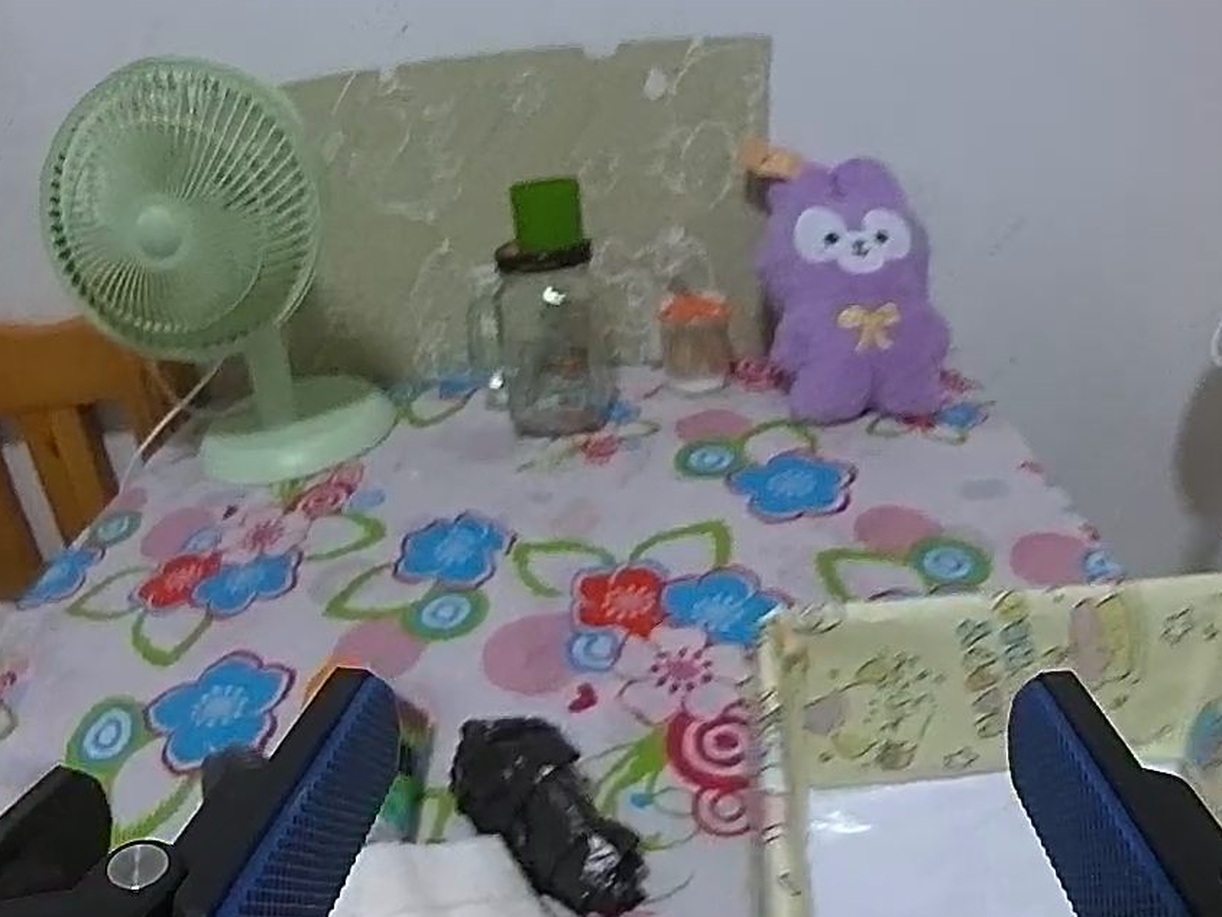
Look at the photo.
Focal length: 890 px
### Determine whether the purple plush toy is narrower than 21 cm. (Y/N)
Y

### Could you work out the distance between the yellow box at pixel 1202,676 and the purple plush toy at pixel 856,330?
39.0 cm

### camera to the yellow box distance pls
31.0 cm

